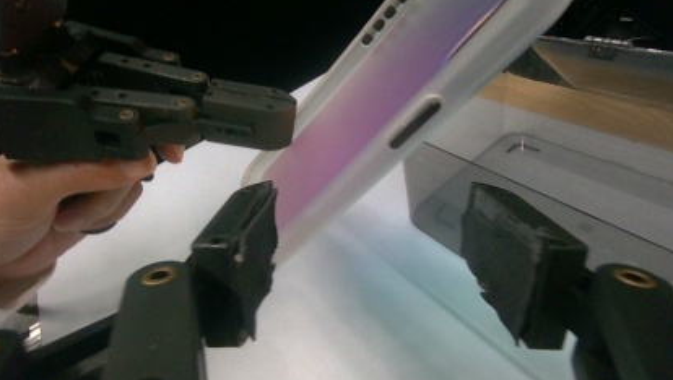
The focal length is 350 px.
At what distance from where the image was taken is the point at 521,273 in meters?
0.07

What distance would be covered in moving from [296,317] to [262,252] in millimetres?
200

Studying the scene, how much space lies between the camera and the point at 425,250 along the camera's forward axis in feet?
0.93

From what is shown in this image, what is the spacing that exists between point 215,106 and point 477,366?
0.21 metres

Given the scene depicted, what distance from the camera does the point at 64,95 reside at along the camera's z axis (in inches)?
5.19

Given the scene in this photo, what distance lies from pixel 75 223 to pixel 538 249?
0.21 metres

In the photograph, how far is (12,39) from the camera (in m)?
0.14

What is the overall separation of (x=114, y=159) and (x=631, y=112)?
37.5 centimetres

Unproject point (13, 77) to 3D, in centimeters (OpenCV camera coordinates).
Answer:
(-12.2, -4.3, 13.1)

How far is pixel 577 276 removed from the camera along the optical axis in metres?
0.07

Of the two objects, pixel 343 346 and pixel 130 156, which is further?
pixel 343 346

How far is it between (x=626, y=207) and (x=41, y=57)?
1.234 ft

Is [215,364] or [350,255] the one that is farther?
[350,255]

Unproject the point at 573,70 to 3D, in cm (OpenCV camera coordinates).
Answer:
(20.0, -10.1, 29.7)

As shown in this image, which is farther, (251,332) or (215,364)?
(215,364)

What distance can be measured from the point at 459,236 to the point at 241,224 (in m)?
0.21

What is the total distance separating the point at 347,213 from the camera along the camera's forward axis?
1.094ft

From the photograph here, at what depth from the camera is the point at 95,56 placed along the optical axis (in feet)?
0.53

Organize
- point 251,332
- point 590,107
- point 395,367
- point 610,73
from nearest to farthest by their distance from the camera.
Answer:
point 251,332 → point 395,367 → point 610,73 → point 590,107

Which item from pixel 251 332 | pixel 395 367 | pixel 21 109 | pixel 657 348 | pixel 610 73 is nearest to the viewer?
pixel 657 348

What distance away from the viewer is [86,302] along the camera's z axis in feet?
1.05

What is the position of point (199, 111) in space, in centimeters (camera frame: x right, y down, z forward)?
(-6.1, -3.5, 15.7)

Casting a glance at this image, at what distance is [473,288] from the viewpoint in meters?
0.25
